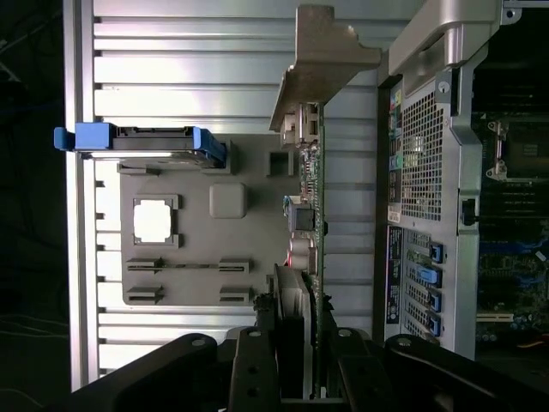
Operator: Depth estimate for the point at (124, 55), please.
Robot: Approximately 0.413 m
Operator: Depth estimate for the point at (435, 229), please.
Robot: Approximately 0.285 m
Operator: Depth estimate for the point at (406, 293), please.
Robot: Approximately 0.393 m
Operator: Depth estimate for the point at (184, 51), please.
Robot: Approximately 0.411 m
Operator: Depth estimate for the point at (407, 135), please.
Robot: Approximately 0.348 m
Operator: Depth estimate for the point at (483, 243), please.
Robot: Approximately 0.399 m
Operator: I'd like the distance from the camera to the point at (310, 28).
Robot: Approximately 0.093 m
